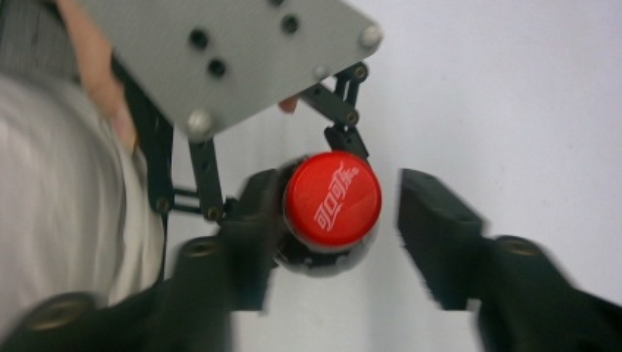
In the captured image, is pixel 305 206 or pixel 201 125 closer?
pixel 201 125

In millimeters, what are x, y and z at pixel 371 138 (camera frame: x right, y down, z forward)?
(59, -35, 305)

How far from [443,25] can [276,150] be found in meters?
0.216

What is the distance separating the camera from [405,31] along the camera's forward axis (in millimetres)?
326

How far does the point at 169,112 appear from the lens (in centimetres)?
7.9

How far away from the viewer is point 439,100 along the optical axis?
1.025 feet

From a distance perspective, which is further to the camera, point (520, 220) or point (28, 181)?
point (520, 220)

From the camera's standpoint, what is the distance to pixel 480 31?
12.87 inches

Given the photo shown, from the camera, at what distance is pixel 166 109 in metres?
0.079

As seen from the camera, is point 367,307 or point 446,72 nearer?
point 367,307

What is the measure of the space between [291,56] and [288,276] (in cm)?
23.0

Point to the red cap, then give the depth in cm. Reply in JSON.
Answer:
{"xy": [332, 200], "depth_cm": 10.6}

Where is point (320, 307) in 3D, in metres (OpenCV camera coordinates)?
(0.009, 0.114, 0.275)

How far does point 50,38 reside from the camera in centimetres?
92.2

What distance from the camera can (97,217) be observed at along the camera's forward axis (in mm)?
287

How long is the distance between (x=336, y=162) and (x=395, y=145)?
211 mm

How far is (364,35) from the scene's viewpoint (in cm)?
8.7

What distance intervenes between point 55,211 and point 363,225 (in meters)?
0.277
